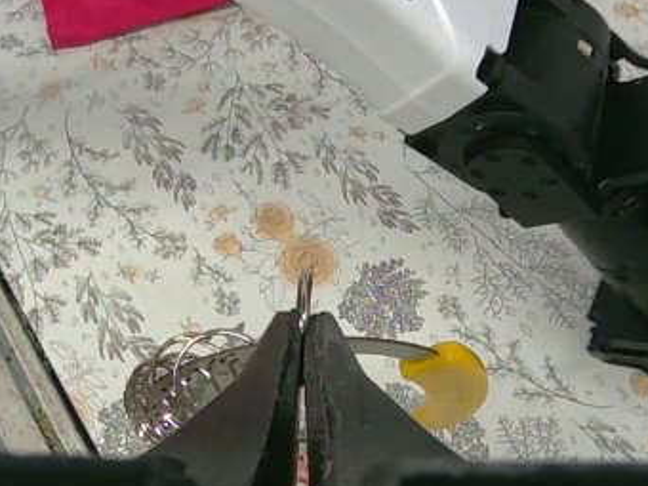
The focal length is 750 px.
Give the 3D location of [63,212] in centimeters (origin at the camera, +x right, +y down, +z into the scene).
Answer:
(-18.7, -2.2, 53.2)

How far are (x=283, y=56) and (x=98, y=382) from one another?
0.968ft

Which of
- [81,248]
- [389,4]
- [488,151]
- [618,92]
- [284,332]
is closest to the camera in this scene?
[284,332]

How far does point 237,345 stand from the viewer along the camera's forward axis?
0.493 meters

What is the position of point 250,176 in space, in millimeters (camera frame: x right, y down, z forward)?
(-54, -49, 552)

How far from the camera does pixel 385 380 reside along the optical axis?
0.487 m

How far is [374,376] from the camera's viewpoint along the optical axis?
0.487m

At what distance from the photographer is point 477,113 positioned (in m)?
0.274

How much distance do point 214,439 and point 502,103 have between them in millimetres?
212

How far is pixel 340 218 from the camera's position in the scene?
0.539 meters

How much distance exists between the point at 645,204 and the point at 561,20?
0.277 ft

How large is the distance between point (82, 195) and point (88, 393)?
0.148 meters

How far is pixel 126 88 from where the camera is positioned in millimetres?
584

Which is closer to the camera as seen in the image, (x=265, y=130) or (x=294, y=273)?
(x=294, y=273)

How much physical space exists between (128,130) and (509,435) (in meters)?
0.350

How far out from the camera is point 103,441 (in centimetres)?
46.1

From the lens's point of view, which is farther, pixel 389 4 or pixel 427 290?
pixel 427 290

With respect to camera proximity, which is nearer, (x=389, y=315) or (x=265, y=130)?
(x=389, y=315)

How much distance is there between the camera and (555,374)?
19.43 inches

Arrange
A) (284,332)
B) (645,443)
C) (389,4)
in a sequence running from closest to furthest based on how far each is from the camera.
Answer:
1. (284,332)
2. (389,4)
3. (645,443)

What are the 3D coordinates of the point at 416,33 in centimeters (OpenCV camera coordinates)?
(3.1, -7.1, 25.2)

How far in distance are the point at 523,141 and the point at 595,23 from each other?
0.063 m

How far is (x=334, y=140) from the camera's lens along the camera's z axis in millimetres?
570
